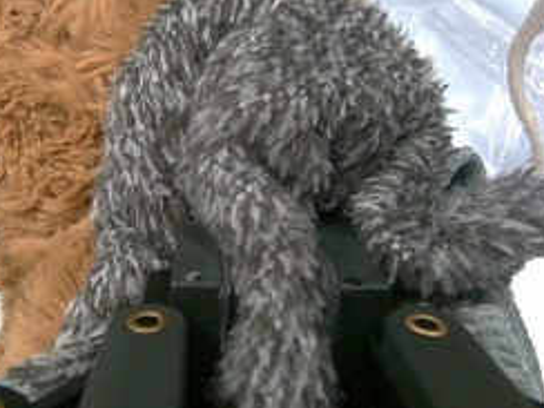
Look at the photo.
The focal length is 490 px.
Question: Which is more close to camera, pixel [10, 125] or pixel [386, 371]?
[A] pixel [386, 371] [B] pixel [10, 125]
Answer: A

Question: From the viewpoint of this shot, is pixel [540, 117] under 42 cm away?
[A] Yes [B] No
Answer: A

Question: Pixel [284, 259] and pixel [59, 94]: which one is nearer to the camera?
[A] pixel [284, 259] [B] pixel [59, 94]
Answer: A

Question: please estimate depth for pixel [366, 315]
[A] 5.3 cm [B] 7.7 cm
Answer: B

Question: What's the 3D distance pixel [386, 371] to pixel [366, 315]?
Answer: 1.0 cm.

